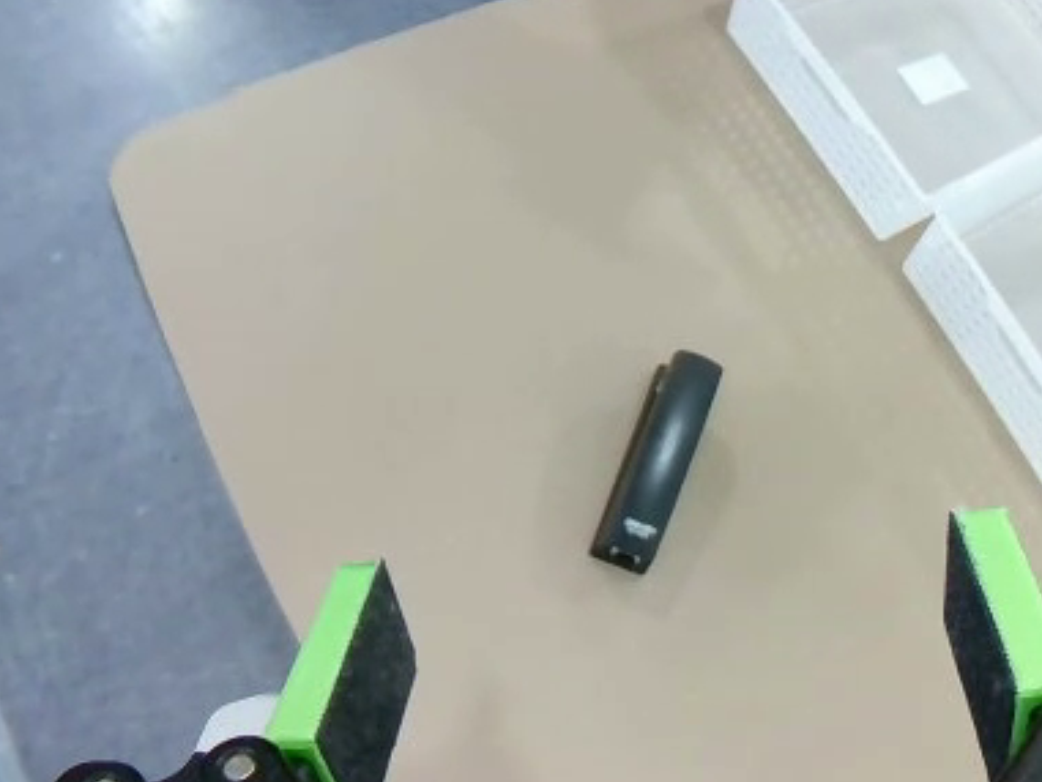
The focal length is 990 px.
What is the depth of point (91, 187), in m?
1.52
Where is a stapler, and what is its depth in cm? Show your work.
Location: (655, 460)
Endpoints: (618, 567), (695, 354)
Size in the image = √((695 - 618)² + (567 - 354)²) = 226 px
True size ≈ 12.0 cm
Depth = focal length × true size / size in the image = 990 × 12.0 / 226 = 52.6 cm
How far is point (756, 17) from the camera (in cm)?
65.3
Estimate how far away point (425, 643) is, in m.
0.49
